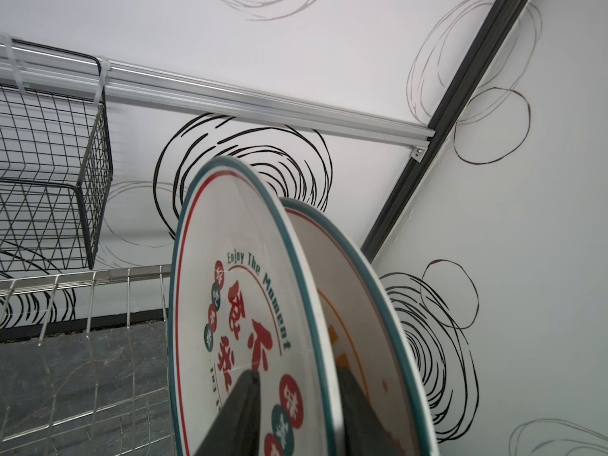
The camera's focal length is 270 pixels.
- camera range to the spot at 447,432 (inches): 21
- farther object (the spot at 145,354 | the spot at 543,434): spot at 145,354
- est. distance the spot at 27,321 to the spot at 275,408 (inches): 24
- camera-to-spot at 80,97 distance (inches): 11
- the spot at 347,29 range from camera (inches): 14
- more remote of the spot at 27,321 and the spot at 275,408: spot at 27,321
